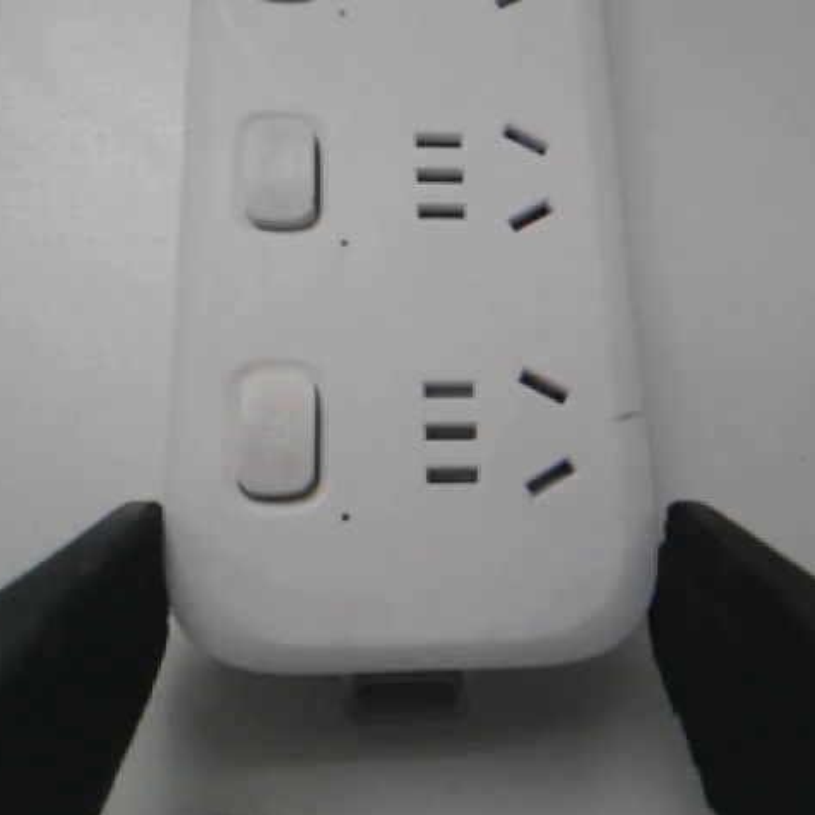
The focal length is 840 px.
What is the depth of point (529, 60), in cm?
14.7
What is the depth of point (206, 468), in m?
0.121
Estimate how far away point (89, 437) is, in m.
0.150
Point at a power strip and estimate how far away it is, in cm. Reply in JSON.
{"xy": [413, 567], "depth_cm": 11.8}
